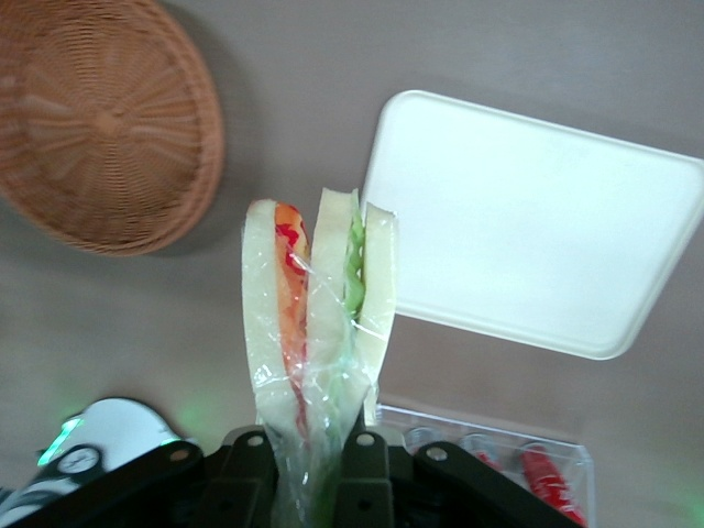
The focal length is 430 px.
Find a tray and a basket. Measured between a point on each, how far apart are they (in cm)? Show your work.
Tray: at (528, 227), depth ~ 50.9 cm
Basket: at (99, 128), depth ~ 49.4 cm
Difference in the image plane ~ 51.8 cm
Depth difference = 50.9 - 49.4 = 1.5 cm
Total distance = sqrt(difference in the image plane**2 + depth difference**2) = sqrt(51.8**2 + 1.5**2) = 51.8 cm
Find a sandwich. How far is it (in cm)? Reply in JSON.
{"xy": [317, 330], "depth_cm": 13.3}
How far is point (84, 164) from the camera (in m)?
0.513
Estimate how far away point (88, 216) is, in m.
0.525
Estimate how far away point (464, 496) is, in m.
0.094
